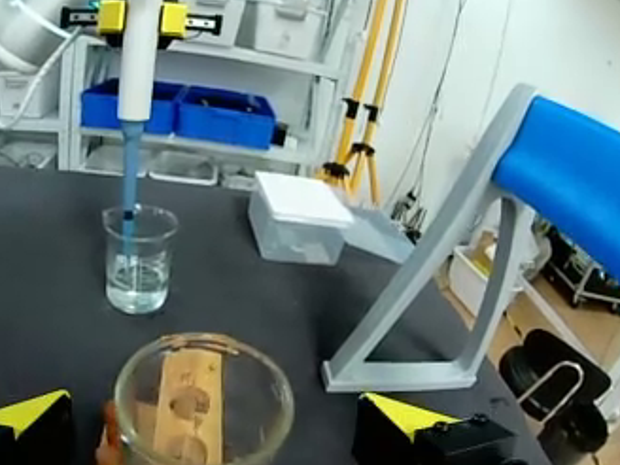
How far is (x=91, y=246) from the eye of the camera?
399 mm

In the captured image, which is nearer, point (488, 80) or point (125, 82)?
point (125, 82)

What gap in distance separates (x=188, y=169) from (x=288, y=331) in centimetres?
180.3

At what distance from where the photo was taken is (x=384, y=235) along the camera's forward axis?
0.54 m

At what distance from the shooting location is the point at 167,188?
0.58m

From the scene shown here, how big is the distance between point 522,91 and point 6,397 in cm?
41.9

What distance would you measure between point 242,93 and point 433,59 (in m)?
1.20

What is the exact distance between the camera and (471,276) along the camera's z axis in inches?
82.01

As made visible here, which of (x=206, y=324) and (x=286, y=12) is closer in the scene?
(x=206, y=324)

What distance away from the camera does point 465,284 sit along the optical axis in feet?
6.97

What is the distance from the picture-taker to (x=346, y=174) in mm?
1710

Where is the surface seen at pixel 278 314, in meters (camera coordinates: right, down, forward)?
(-0.030, 0.081, 0.390)

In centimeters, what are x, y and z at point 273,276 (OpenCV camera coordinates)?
(-4.1, 5.0, 44.7)

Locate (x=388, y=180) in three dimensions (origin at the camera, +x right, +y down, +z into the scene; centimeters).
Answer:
(52.2, -34.0, 258.1)

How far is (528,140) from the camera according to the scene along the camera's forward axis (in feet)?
0.75

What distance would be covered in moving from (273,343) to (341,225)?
180 mm

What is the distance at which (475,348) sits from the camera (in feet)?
1.14

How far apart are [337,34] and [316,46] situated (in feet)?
0.42

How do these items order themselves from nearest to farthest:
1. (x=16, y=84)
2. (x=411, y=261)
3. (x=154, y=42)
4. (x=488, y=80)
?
(x=154, y=42) < (x=411, y=261) < (x=16, y=84) < (x=488, y=80)

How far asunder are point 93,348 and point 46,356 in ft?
0.13

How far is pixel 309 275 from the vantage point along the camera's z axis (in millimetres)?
471

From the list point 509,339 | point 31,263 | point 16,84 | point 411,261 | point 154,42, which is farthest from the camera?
point 509,339

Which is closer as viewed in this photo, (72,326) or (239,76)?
(72,326)
